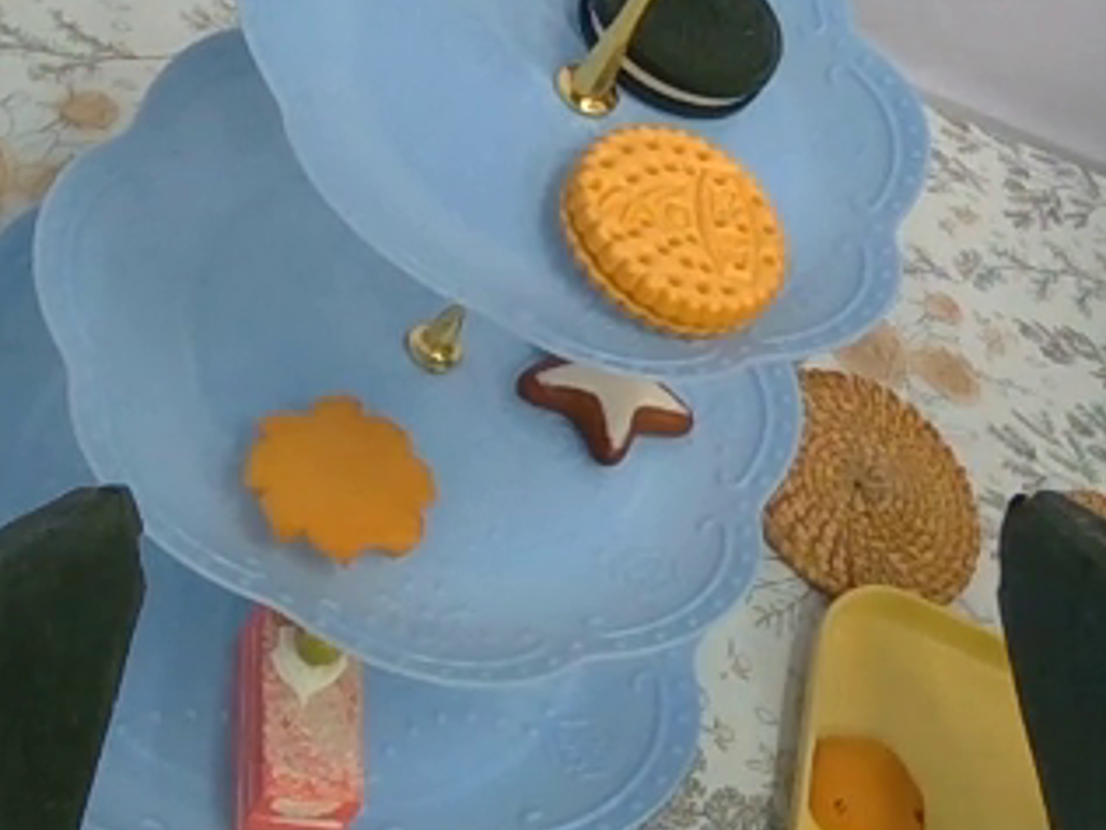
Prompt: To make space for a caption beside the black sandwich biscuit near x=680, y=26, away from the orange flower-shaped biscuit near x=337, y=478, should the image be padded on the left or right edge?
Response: right

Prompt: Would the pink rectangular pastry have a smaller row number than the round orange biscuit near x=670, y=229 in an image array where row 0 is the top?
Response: no

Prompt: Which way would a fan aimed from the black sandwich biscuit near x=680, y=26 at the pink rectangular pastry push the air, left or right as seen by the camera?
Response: left

